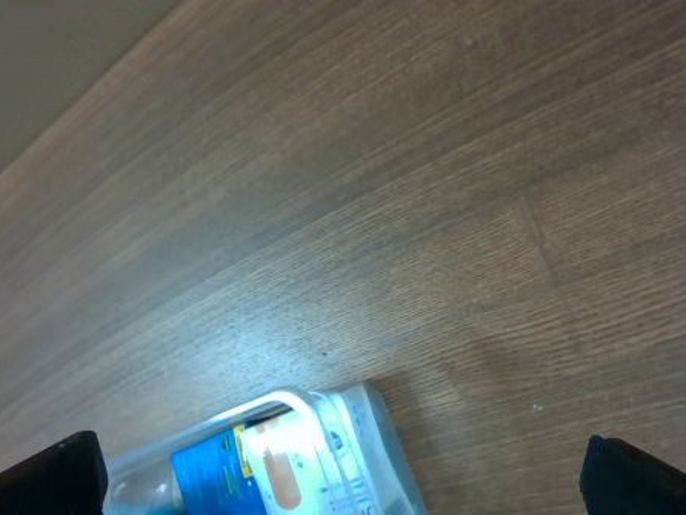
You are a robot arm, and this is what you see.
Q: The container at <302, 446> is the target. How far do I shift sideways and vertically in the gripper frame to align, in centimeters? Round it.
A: Left 3 cm, then down 14 cm
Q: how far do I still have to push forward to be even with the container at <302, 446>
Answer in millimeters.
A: About 153 mm
